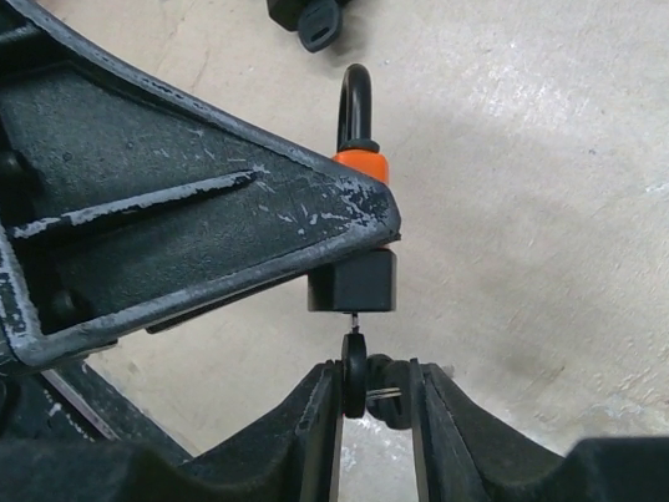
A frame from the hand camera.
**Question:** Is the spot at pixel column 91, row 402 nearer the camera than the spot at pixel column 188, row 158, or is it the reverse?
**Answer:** the spot at pixel column 188, row 158

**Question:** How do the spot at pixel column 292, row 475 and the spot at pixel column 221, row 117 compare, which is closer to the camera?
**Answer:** the spot at pixel column 292, row 475

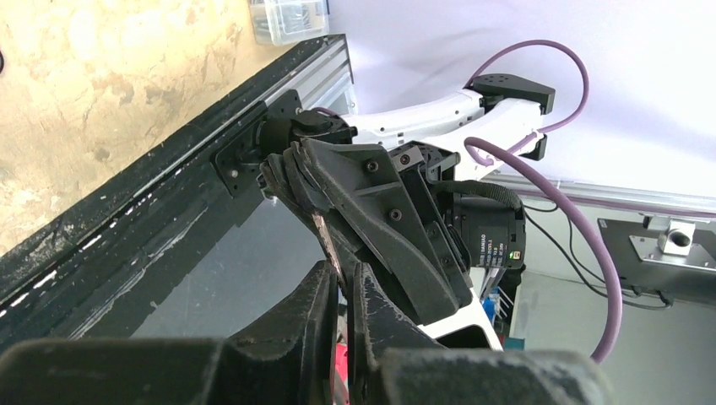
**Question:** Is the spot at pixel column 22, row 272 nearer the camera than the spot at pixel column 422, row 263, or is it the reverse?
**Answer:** the spot at pixel column 422, row 263

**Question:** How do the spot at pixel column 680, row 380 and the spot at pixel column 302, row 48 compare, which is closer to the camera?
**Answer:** the spot at pixel column 302, row 48

